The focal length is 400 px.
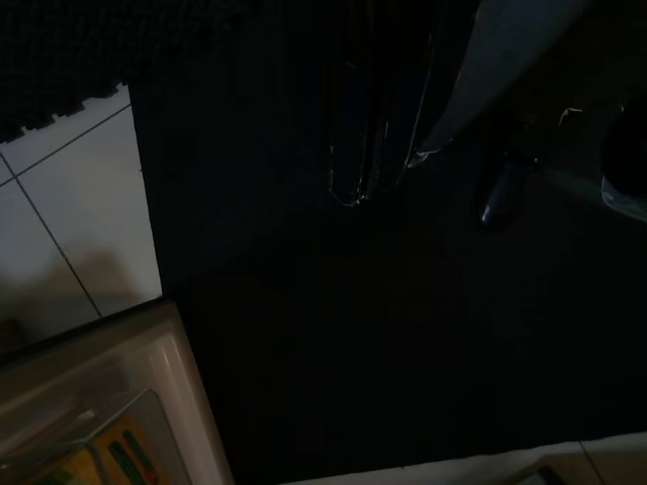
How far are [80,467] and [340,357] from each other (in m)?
0.42

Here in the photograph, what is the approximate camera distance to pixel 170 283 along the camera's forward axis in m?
0.64

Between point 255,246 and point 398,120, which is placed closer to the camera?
point 398,120

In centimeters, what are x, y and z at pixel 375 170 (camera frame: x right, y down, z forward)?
(1.1, -1.7, 8.8)

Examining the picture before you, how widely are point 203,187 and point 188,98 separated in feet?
0.45

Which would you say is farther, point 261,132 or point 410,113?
point 261,132

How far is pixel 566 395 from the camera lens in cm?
63.6

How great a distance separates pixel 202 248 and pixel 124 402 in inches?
12.95

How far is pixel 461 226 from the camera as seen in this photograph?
61.2 cm

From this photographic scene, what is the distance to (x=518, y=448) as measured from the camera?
2.105 ft

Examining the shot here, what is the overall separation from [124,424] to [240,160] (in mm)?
417

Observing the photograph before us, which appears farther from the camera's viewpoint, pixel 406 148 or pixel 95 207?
pixel 95 207

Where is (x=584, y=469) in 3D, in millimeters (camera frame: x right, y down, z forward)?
(423, 358, 643)

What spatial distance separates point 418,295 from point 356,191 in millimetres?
551

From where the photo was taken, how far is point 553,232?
61.1 cm

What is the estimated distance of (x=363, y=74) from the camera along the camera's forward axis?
2.59 inches

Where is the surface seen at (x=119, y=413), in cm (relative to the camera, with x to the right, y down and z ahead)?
(-16.0, 12.9, 31.1)

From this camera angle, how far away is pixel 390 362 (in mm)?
635

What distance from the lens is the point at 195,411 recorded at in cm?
57.2

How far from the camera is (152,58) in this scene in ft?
1.93

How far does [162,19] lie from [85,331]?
0.43 metres
